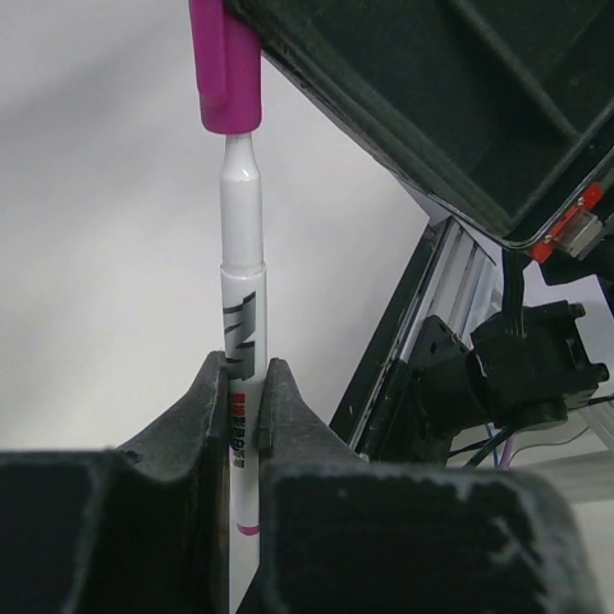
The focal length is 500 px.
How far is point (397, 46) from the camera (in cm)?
8.5
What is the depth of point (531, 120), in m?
0.101
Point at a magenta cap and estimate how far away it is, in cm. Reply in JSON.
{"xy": [227, 45], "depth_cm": 7.8}
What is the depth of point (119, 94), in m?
0.401
